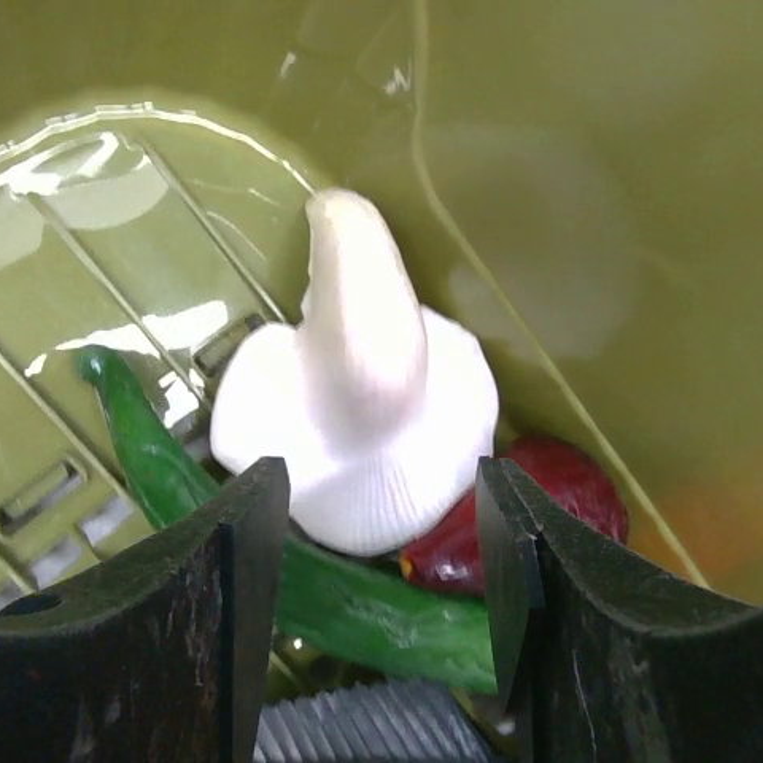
hand lateral shift for the glossy white toy mushroom @ <364, 398> (cm) ... 0.6 left
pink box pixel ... pink box not visible
pixel of the green toy pod ... <147, 453>
